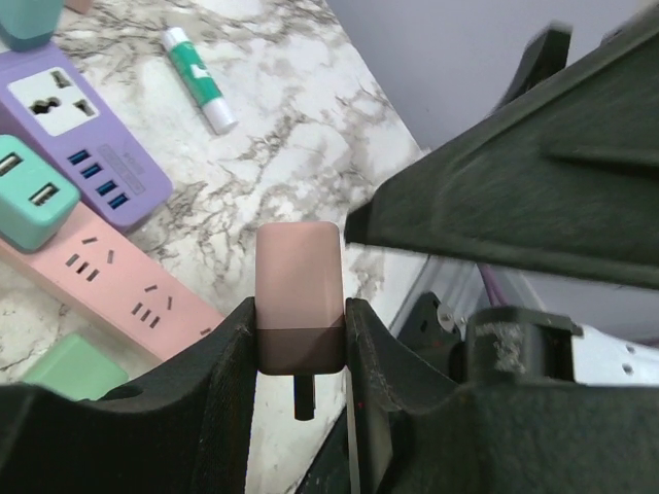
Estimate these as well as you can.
Which has more distance from the camera: the spot at pixel column 344, row 71 or the spot at pixel column 509, row 188? the spot at pixel column 344, row 71
How far does the spot at pixel column 574, row 237 lie from the point of view of this shot in inches? 4 inches
For the log: distance between the spot at pixel column 458, row 381 and the spot at pixel column 204, row 172 in inches? 10 inches
